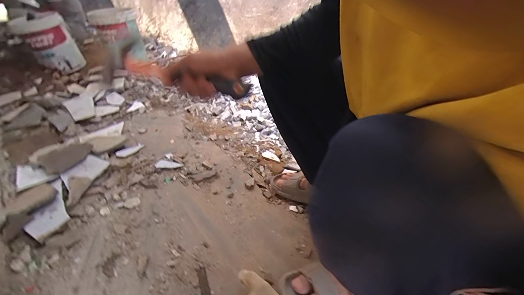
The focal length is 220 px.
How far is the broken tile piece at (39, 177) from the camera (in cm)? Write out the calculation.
Edges: (16, 189), (58, 175)
True size ~ 14.1 cm
Size in pixels = sqrt((58 - 16)**2 + (189 - 175)**2) = 44 px
Depth = focal length * true size / size in pixels = 220 * 14.1 / 44 = 70.5 cm
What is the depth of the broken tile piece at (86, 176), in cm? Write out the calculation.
Edges: (106, 160), (66, 205)
True size ~ 19.0 cm
Size in pixels = sqrt((106 - 66)**2 + (205 - 160)**2) = 60 px
Depth = focal length * true size / size in pixels = 220 * 19.0 / 60 = 69.7 cm
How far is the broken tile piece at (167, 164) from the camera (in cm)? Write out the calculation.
Edges: (154, 164), (183, 165)
True size ~ 10.0 cm
Size in pixels = sqrt((183 - 154)**2 + (165 - 164)**2) = 29 px
Depth = focal length * true size / size in pixels = 220 * 10.0 / 29 = 75.9 cm
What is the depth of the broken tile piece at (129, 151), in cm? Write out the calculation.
Edges: (116, 156), (144, 145)
True size ~ 10.9 cm
Size in pixels = sqrt((144 - 116)**2 + (156 - 145)**2) = 30 px
Depth = focal length * true size / size in pixels = 220 * 10.9 / 30 = 79.9 cm
